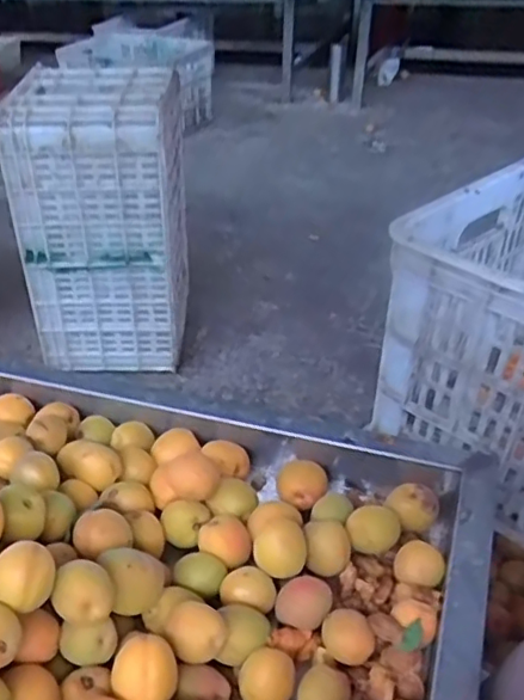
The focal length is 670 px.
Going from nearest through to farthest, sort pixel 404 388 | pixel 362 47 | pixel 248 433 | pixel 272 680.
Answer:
pixel 272 680 → pixel 248 433 → pixel 404 388 → pixel 362 47

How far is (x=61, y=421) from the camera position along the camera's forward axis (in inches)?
23.66

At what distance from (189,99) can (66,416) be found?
1.803 metres

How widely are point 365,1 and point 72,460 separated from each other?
1.790 metres

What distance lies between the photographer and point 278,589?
492mm

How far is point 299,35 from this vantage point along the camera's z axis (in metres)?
2.231

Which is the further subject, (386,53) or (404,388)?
(386,53)

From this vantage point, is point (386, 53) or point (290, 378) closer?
point (290, 378)

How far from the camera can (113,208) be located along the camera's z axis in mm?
1151

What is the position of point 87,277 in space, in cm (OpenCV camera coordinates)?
(-31.8, -12.9, 122.9)

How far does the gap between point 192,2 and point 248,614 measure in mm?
2262

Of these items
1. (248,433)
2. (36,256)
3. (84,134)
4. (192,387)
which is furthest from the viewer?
(192,387)

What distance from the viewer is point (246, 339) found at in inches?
59.21

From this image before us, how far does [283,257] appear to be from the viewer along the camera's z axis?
175.8 centimetres

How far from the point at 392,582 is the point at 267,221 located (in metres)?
1.489

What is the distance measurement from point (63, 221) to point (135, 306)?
0.201m

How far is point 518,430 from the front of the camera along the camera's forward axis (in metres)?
0.677

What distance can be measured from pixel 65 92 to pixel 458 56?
65.25 inches

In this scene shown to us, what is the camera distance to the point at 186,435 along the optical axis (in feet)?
1.994

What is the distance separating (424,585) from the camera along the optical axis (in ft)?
1.626

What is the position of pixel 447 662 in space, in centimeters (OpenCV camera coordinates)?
(11.7, 19.6, 41.3)

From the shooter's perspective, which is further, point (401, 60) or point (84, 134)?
point (401, 60)

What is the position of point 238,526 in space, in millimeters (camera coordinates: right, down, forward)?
(-19, 141, 525)
